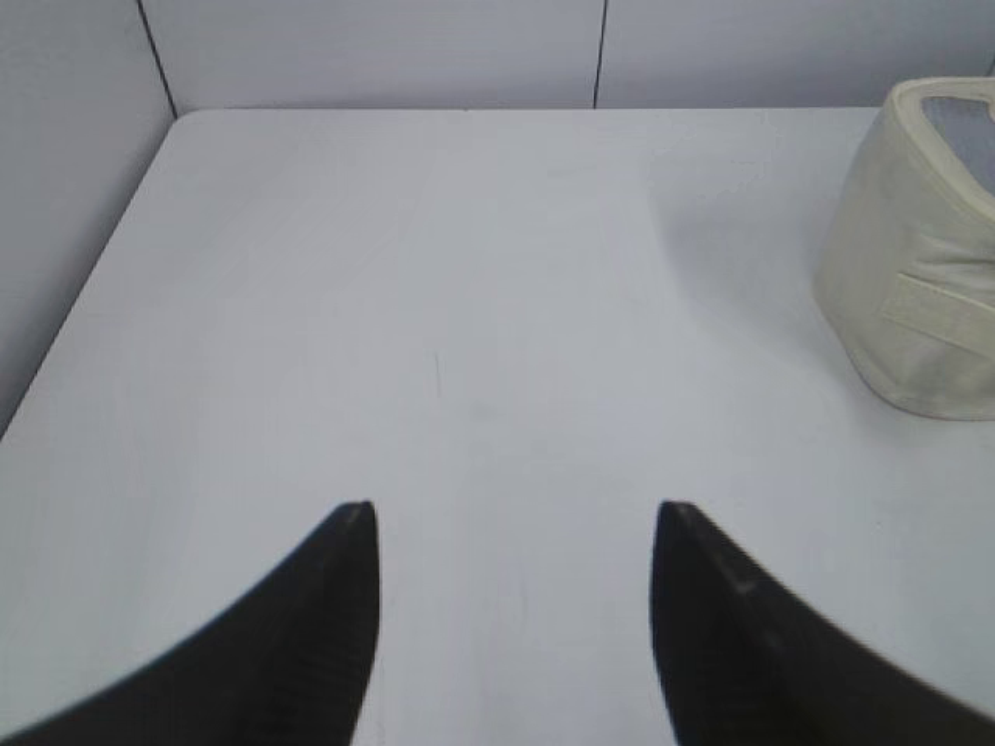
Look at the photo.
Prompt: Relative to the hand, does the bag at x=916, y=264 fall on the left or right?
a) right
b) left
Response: a

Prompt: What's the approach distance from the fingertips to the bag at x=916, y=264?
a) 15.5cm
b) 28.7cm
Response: b

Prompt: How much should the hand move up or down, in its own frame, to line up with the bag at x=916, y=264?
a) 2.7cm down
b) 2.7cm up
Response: a

